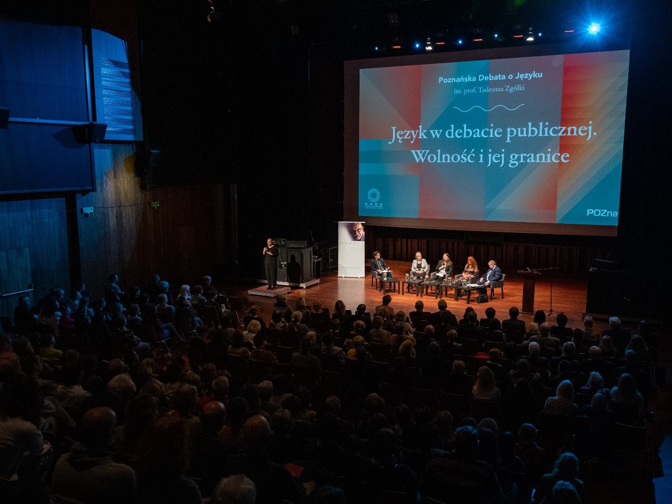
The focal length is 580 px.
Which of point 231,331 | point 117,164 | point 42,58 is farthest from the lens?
point 117,164

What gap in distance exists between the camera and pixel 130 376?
5032 mm

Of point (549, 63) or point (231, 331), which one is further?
point (549, 63)

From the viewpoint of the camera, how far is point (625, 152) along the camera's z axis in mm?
10917

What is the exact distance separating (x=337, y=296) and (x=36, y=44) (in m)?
7.59

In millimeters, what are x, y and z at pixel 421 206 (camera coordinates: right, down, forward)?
(2202, -1167, 14929)

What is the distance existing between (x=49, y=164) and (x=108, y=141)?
171 cm

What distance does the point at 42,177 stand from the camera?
1040 centimetres

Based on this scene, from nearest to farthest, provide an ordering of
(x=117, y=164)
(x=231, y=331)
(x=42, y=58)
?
(x=231, y=331) < (x=42, y=58) < (x=117, y=164)

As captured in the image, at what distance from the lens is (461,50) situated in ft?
45.6

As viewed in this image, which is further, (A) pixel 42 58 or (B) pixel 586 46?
(B) pixel 586 46

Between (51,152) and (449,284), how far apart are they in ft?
27.2

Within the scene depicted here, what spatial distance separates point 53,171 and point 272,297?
16.9ft

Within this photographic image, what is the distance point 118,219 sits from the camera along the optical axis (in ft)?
40.7

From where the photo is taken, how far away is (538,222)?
45.2 ft

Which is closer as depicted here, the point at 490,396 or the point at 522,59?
the point at 490,396

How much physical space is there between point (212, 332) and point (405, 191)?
7.70 m

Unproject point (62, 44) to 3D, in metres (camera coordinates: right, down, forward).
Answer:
(-5.05, -3.84, 10.78)

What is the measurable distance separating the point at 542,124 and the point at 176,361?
10759mm

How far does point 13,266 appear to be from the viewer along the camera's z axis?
10363 millimetres

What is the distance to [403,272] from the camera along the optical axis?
15489 millimetres

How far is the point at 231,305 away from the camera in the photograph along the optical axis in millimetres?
10287

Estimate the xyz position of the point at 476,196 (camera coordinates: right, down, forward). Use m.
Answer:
(3.47, -1.38, 14.27)
